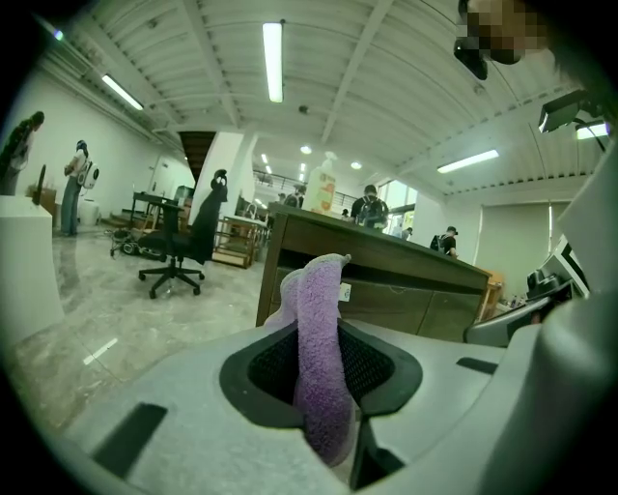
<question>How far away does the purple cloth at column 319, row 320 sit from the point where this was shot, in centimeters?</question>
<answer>Along the camera's viewing axis, the purple cloth at column 319, row 320 is 8.1 cm out.</answer>
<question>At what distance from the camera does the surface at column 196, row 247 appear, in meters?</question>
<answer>From where the picture was taken, the surface at column 196, row 247 is about 0.997 m away.</answer>
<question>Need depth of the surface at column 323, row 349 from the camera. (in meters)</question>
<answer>In camera coordinates, the surface at column 323, row 349 has a depth of 0.076 m.</answer>
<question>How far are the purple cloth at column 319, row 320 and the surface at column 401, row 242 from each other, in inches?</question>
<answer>The straight-line distance between the purple cloth at column 319, row 320 and the surface at column 401, row 242 is 9.5 in.</answer>
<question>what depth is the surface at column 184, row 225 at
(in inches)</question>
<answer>The surface at column 184, row 225 is at a depth of 99.1 in.</answer>
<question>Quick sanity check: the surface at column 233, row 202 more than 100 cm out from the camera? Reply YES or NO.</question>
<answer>YES</answer>
